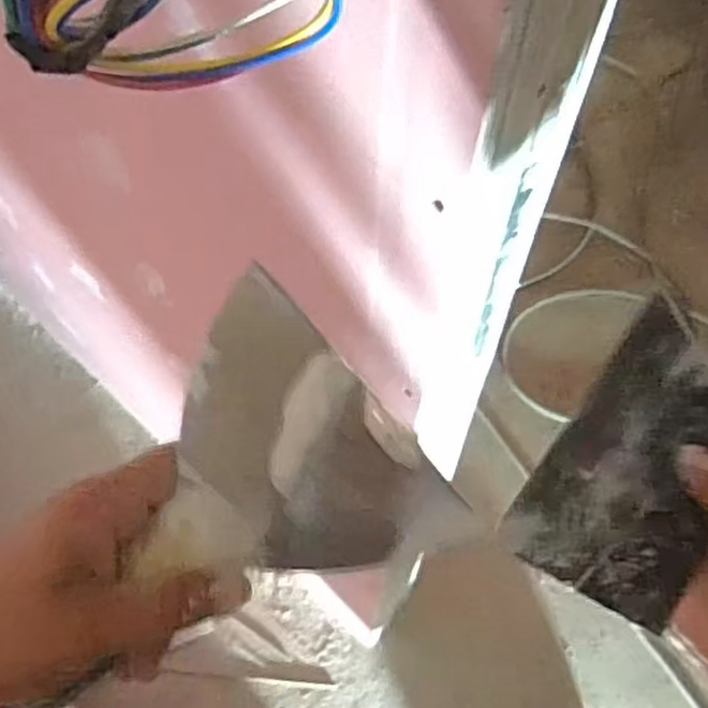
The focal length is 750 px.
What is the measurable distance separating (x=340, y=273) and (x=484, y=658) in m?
1.068

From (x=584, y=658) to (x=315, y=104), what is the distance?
4.340ft

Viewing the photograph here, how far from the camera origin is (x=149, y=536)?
296 mm

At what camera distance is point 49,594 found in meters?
0.270

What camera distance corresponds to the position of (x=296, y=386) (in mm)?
300

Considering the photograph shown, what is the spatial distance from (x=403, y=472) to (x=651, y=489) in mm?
123

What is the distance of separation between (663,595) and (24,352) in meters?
1.744

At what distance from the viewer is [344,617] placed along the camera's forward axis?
143.1 cm

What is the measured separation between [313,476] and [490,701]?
1.190m

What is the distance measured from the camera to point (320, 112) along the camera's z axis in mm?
394

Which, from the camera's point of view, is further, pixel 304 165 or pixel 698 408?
pixel 304 165

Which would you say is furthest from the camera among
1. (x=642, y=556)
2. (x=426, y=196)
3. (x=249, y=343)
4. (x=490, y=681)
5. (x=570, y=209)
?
(x=570, y=209)

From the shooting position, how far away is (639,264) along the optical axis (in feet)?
6.128

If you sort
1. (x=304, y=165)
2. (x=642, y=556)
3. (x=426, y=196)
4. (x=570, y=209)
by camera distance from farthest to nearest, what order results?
(x=570, y=209) > (x=304, y=165) > (x=426, y=196) > (x=642, y=556)

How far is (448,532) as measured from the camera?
1.035ft

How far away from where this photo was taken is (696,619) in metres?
0.365

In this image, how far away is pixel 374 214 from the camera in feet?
1.360

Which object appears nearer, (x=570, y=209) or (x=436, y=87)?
(x=436, y=87)

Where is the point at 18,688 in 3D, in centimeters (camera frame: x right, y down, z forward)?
(-11.9, 11.8, 27.0)

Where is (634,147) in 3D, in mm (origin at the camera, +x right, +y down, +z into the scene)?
(834, -614, 2199)

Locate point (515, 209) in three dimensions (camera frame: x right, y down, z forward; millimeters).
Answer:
(92, -82, 423)

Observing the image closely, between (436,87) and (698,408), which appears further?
(698,408)

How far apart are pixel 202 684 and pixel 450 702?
17.40 inches
